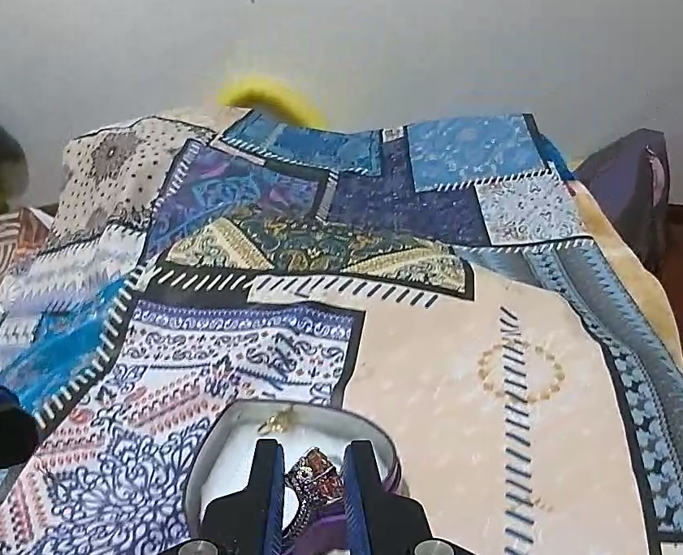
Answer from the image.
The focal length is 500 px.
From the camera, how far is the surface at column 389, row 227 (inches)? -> 23.9 inches
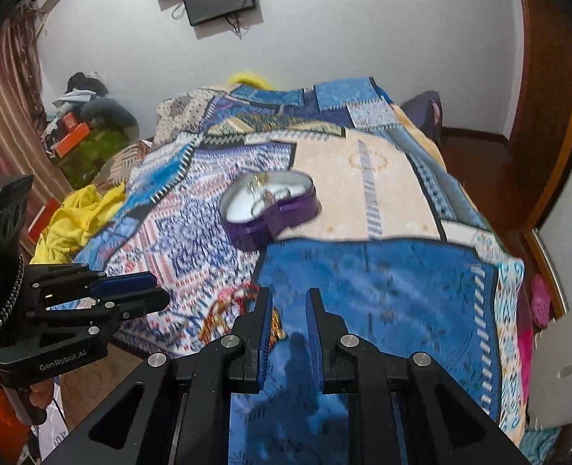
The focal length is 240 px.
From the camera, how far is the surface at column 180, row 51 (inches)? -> 41.6 inches
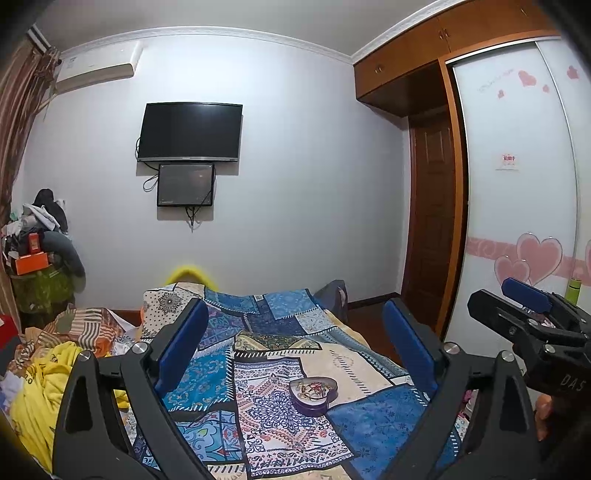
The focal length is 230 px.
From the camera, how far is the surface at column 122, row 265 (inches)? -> 50.6 inches
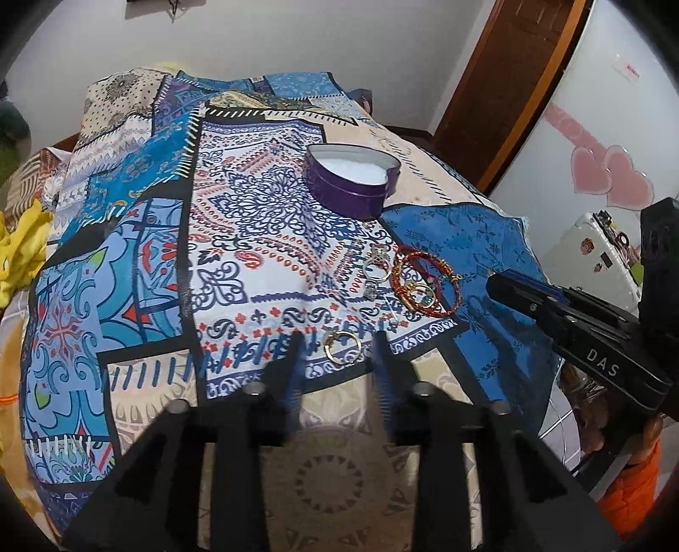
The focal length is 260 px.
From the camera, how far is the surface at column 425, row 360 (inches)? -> 5.8 inches
